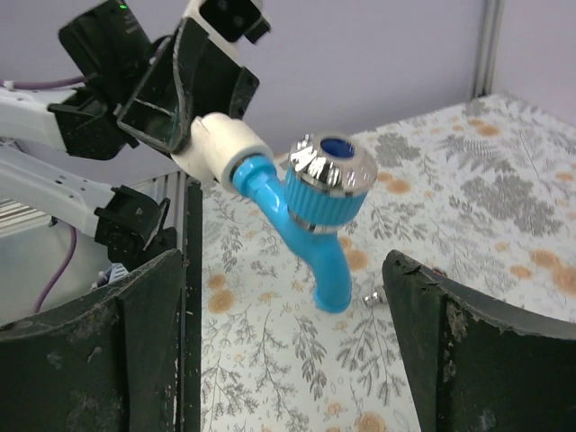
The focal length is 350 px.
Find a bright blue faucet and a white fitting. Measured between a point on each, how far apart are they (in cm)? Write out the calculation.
Bright blue faucet: at (330, 175), depth ~ 13.9 cm
White fitting: at (222, 139), depth ~ 20.8 cm
Offset across the image ~ 6.2 cm
Depth offset = 20.8 - 13.9 = 6.9 cm
Straight-line distance = sqrt(offset across the image**2 + depth offset**2) = sqrt(6.2**2 + 6.9**2) = 9.3 cm
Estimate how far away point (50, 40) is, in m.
0.586
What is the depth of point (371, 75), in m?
0.773
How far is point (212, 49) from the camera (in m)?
0.291
